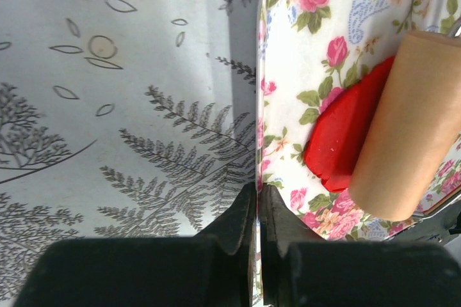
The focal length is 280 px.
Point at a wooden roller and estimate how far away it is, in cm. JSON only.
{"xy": [444, 65], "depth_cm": 11.6}
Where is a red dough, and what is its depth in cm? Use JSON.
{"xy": [342, 125], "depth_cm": 15.2}
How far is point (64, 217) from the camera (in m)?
0.11
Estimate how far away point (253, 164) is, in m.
0.14
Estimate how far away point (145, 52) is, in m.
0.09
